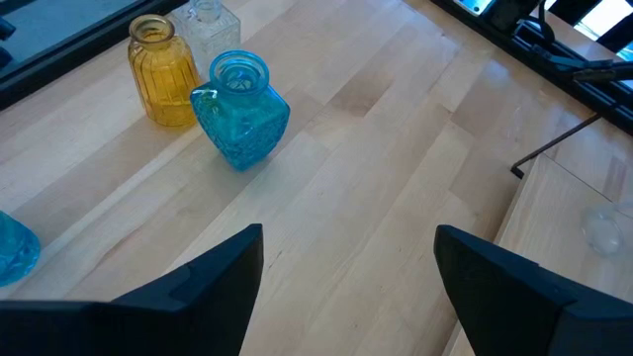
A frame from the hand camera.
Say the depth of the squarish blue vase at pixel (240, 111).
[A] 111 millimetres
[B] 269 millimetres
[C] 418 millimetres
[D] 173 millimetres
B

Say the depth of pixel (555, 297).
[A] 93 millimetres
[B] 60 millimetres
B

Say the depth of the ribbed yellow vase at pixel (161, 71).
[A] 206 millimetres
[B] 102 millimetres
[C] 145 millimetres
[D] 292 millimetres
D

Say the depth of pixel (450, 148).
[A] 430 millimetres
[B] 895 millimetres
A

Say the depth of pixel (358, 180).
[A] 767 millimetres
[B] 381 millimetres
B

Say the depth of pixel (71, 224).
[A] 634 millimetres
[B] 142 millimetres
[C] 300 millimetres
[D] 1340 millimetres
C

